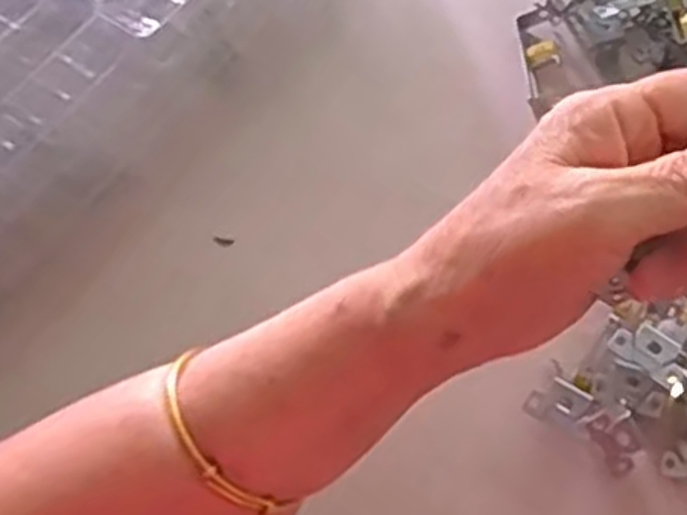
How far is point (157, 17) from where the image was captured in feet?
1.473

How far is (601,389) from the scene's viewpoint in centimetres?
40.6

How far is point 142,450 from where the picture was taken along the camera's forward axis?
1.128 ft

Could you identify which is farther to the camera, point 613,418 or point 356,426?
point 613,418

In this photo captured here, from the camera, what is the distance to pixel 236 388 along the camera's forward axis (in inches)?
13.42

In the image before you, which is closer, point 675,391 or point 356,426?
point 356,426

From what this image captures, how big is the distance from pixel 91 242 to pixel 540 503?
0.242m

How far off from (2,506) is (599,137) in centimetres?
22.9

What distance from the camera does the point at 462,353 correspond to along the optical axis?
31.5cm

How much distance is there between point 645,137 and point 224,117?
0.271 meters

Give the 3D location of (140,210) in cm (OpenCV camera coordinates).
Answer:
(-9.3, -2.5, 50.0)

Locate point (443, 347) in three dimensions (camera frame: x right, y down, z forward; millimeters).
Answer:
(33, 29, 312)

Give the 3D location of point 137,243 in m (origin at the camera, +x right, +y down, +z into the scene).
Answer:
(-0.094, -0.009, 0.503)

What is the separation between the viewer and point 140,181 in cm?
49.4

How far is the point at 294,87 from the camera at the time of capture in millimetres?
526

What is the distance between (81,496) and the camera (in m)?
0.346

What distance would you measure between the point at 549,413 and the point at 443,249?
0.135 m

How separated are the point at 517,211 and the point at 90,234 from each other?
256 mm

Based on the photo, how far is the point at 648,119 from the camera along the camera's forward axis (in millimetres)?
299

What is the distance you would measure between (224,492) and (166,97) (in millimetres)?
207
